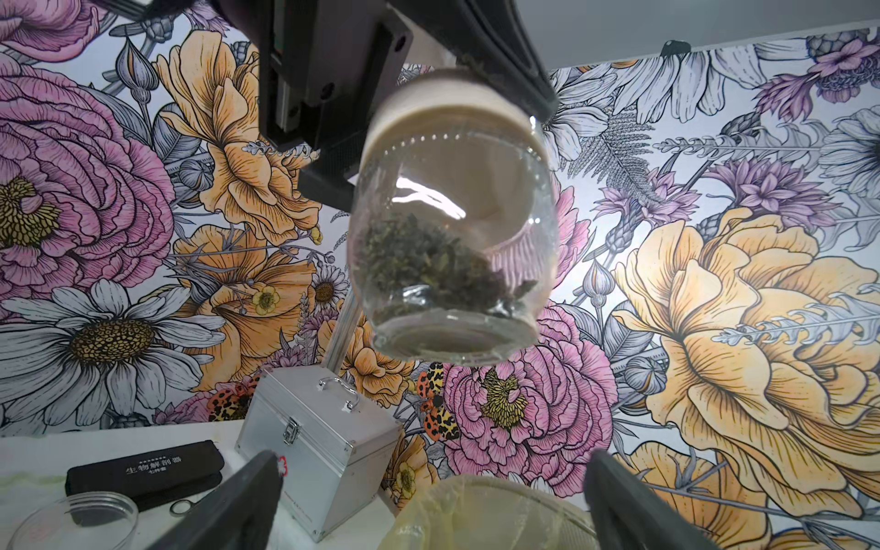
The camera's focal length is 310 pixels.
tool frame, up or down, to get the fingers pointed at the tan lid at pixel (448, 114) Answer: up
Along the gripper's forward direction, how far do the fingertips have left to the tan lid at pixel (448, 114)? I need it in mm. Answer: 40 millimeters
